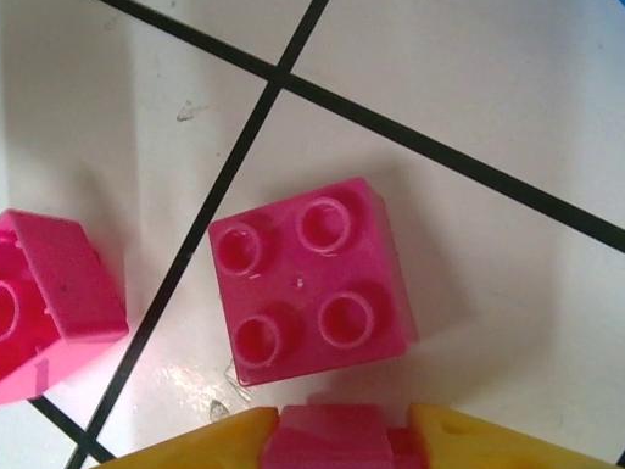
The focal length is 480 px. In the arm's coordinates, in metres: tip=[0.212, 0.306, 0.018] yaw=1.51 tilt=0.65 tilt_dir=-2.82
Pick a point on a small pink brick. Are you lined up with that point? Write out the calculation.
Small pink brick: pixel (325, 461)
Where the gripper would land if lowered straight down: (342, 431)
Gap right in the image ≈ 0.005 m, ignoring height (the point only appears left of the landing spot because of the viewpoint)
Gap up in the image ≈ 0.001 m
Image right, in the arm's axes = (cos(yaw), sin(yaw)) = (cos(1.51), sin(1.51)) = (0.061, 0.998)
Image up, in the arm's axes = (-sin(yaw), cos(yaw)) = (-0.998, 0.061)
Move = gap right × image right + gap up × image up = 0.005 × (0.061, 0.998) + 0.001 × (-0.998, 0.061) = (-0.001, 0.005) m
Target = tip + move = (0.212, 0.306) + (-0.001, 0.005) = (0.211, 0.311) m
Distance to move = √((-0.001)² + 0.005²) = 0.005 m
Lined up (within 0.02 m)? 0.005 < 0.02, so yes
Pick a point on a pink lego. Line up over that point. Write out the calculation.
Pink lego: pixel (33, 308)
Where the gripper would land if lowered straight down: (342, 431)
Gap right in the image ≈ -0.066 m
Gap up in the image ≈ 0.025 m
Image right, in the arm's axes = (cos(yaw), sin(yaw)) = (cos(1.51), sin(1.51)) = (0.061, 0.998)
Image up, in the arm's axes = (-sin(yaw), cos(yaw)) = (-0.998, 0.061)
Move = gap right × image right + gap up × image up = -0.066 × (0.061, 0.998) + 0.025 × (-0.998, 0.061) = (-0.029, -0.064) m
Target = tip + move = (0.212, 0.306) + (-0.029, -0.064) = (0.183, 0.242) m
Distance to move = √((-0.029)² + (-0.064)²) = 0.070 m
Lined up to begin with (within 0.02 m)? 0.070 ≥ 0.02, so no
